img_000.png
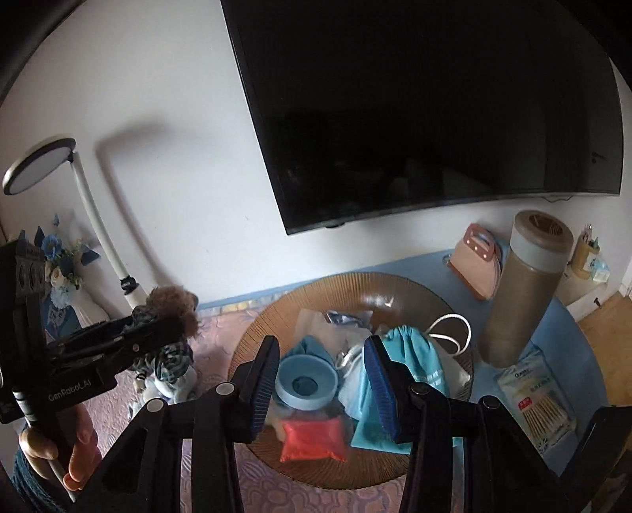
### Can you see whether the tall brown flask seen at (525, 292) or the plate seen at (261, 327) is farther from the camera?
The plate lies farther out.

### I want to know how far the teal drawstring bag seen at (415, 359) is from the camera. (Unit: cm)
Roughly 21.4 cm from the viewpoint.

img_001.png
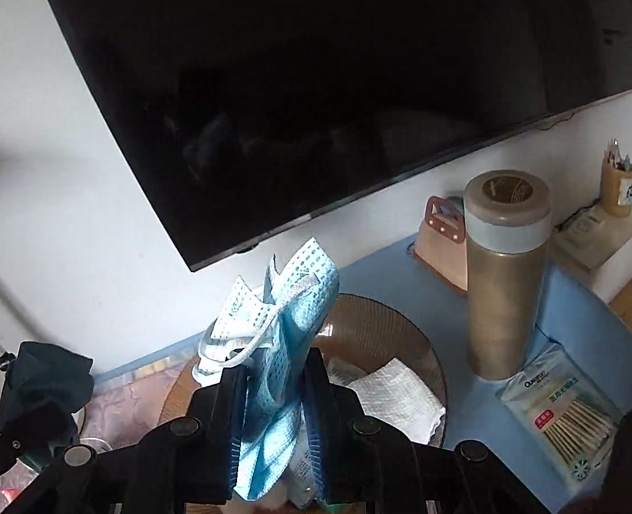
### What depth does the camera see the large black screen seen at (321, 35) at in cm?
The large black screen seen at (321, 35) sits about 27.6 cm away.

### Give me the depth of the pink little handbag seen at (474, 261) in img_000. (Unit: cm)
It's about 35.6 cm away.

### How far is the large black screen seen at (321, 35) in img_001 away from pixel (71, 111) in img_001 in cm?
Estimated: 29.4 cm.

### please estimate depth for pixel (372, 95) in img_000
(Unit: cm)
Approximately 21.2 cm.

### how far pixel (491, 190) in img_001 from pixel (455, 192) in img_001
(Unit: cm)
My estimate is 34.2 cm.

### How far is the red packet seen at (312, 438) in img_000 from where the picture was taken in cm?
20.6 cm.

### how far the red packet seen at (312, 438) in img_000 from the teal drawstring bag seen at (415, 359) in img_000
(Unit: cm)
Best guess: 12.9 cm.

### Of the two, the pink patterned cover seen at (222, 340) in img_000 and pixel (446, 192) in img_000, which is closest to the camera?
Pixel (446, 192) in img_000, by the look of it.

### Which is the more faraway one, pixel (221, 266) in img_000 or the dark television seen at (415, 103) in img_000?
Pixel (221, 266) in img_000 is more distant.

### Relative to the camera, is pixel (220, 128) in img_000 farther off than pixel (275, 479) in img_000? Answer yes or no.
Yes.

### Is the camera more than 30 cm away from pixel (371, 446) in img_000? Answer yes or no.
No.

